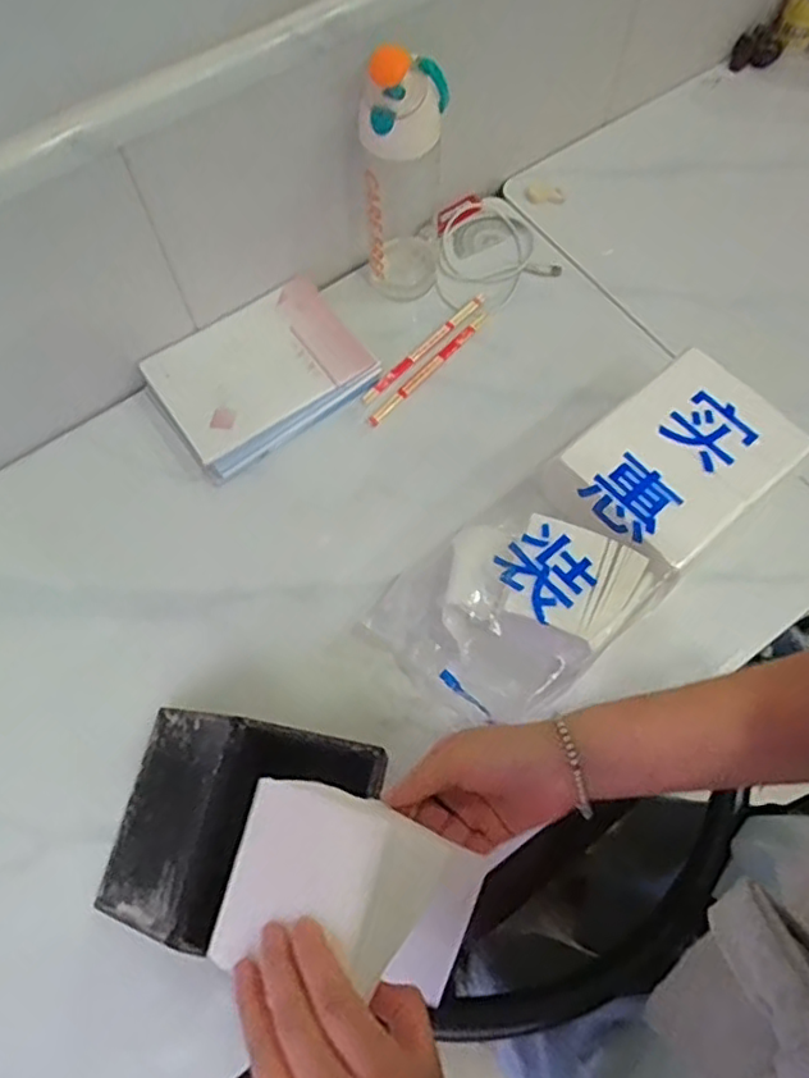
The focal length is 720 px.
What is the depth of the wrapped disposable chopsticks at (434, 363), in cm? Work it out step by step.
Opposite edges: (370, 426), (483, 313)
Real size ≈ 17.5 cm
Size in the image = √((483 - 370)² + (426 - 313)²) = 160 px
Distance from the camera = focal length × real size / size in the image = 720 × 17.5 / 160 = 78.8 cm
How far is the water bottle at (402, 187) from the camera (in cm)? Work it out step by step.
Opposite edges: (407, 51), (389, 298)
Real size ≈ 24.8 cm
Size in the image = √((407 - 389)² + (298 - 51)²) = 248 px
Distance from the camera = focal length × real size / size in the image = 720 × 24.8 / 248 = 72.0 cm
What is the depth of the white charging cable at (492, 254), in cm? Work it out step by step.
Opposite edges: (435, 269), (563, 269)
Real size ≈ 14.7 cm
Size in the image = 563 - 435 = 128 px
Distance from the camera = focal length × real size / size in the image = 720 × 14.7 / 128 = 82.7 cm
